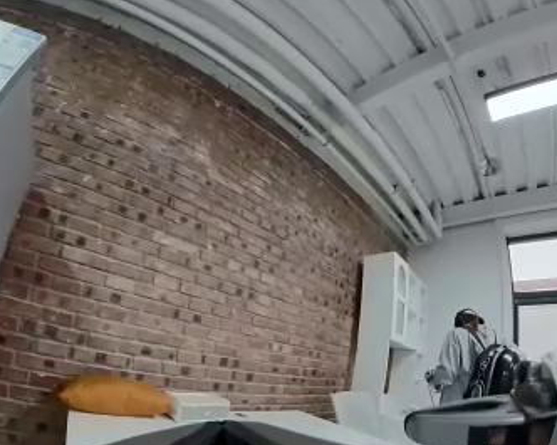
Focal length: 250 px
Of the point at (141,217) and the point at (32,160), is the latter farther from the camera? No
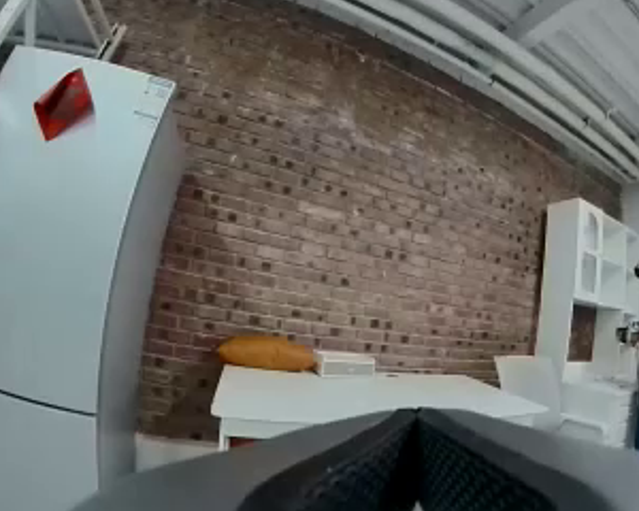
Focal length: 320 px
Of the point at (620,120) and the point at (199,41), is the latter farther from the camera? No
